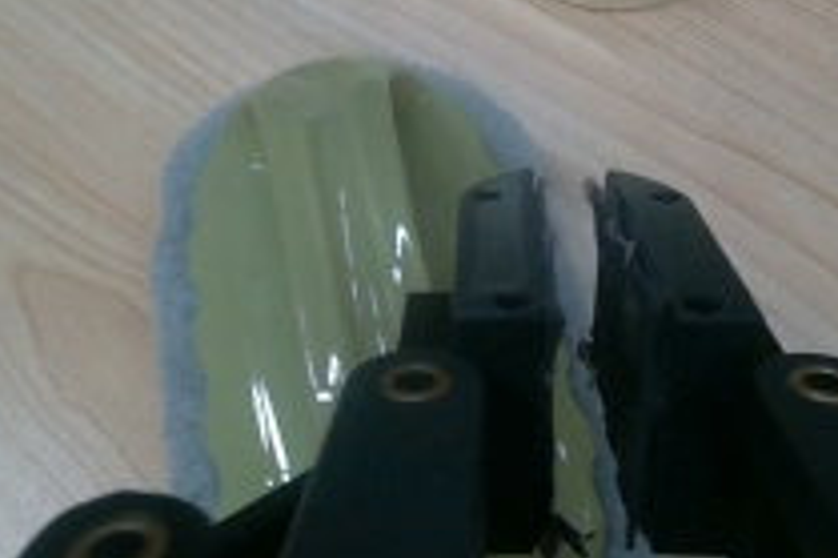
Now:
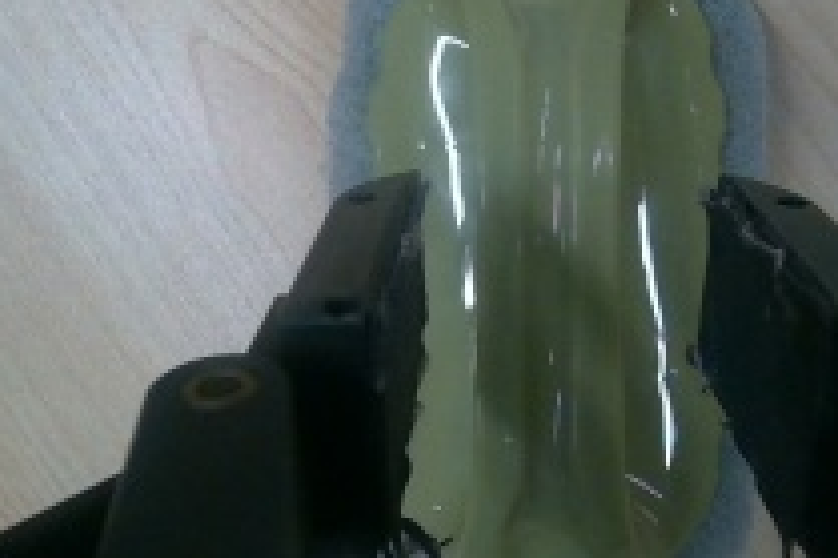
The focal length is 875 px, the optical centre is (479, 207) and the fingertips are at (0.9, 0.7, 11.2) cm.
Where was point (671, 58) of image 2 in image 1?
[447, 152]
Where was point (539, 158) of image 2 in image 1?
[345, 255]
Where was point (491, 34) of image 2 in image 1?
[284, 148]
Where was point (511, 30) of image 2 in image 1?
[300, 143]
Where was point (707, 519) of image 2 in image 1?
out of view
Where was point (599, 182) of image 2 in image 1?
[404, 259]
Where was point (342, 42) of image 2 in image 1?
[160, 213]
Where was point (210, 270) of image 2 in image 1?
[42, 492]
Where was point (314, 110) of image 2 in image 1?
[142, 303]
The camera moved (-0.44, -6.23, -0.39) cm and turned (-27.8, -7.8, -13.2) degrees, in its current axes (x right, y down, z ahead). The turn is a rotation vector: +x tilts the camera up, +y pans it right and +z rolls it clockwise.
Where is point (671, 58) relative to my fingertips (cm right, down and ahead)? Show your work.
Same point in image 1: (447, 152)
Lens distortion: small
Without the rotation = (447, 152) rotated by (27.8, 7.8, 13.2) degrees = (644, -317)
Disparity in y = -317 - 58 = -375 px
Pixels from centre = -317 - 207 = -524 px
Depth = (focal length · move down - pixels from centre · move ahead) / disparity = (875 · (-6.23) - (-524) · (-0.39)) / (-375) = (-5451.25 - 204.36) / (-375) = -5655.61 / (-375) = 15.1 cm
Right of the camera = (x - centre x) · depth / focal length = (671 - 479) · 15.1 / 875 = 3.3 cm
Down from the camera = (y - centre y) · depth / focal length = (58 - 207) · 15.1 / 875 = -2.6 cm
Offset = (right, down, depth) - fingertips = (3.3, -2.6, 15.1) - (0.9, 0.7, 11.2) = (2.4, -3.3, 3.9) cm
Is that point where the fingertips would close? no
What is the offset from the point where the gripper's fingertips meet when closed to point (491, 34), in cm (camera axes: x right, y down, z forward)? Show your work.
Same point in image 1: (284, 148)
Lens distortion: small
Without the rotation = (284, 148) rotated by (27.8, 7.8, 13.2) degrees = (460, -362)
Disparity in y = -362 - 34 = -396 px
Pixels from centre = -362 - 207 = -569 px
Depth = (focal length · move down - pixels from centre · move ahead) / disparity = (875 · (-6.23) - (-569) · (-0.39)) / (-396) = (-5451.25 - 221.91) / (-396) = -5673.16 / (-396) = 14.3 cm
Right of the camera = (x - centre x) · depth / focal length = (491 - 479) · 14.3 / 875 = 0.2 cm
Down from the camera = (y - centre y) · depth / focal length = (34 - 207) · 14.3 / 875 = -2.8 cm
Offset = (right, down, depth) - fingertips = (0.2, -2.8, 14.3) - (0.9, 0.7, 11.2) = (-0.7, -3.5, 3.1) cm
Is that point where the fingertips would close? no
